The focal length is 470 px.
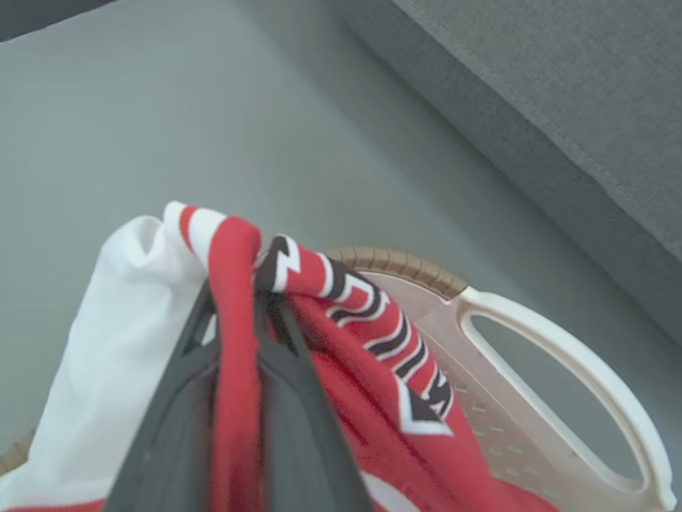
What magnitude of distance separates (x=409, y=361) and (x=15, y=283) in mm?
285

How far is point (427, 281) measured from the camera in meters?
0.228

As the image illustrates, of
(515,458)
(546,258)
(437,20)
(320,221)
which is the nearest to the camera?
(515,458)

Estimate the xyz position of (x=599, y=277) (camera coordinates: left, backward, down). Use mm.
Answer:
(-222, -457, 19)

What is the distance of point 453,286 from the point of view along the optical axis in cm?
22.3

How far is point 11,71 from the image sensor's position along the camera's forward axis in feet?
1.128

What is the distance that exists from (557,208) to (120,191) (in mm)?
329

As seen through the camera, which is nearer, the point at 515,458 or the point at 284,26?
the point at 515,458

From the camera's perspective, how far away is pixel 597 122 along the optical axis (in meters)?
0.313

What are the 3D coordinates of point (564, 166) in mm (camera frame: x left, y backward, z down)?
(-146, -345, -59)

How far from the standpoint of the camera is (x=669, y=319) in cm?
36.0

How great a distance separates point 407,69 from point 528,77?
0.105 meters

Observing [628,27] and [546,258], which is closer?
[628,27]

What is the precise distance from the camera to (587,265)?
1.497 feet

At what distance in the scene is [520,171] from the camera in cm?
37.9

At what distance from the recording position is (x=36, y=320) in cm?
28.2

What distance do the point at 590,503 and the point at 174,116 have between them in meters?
0.380

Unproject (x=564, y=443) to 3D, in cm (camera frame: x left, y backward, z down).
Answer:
(-9.9, -22.7, 8.4)

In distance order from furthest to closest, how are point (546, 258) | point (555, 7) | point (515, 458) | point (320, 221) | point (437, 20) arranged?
point (546, 258) → point (320, 221) → point (437, 20) → point (555, 7) → point (515, 458)

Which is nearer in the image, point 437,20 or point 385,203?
point 437,20

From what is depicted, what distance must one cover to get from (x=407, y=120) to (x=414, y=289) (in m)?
0.278

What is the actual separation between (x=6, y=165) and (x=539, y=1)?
1.240 feet

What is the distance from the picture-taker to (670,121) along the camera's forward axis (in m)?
0.288
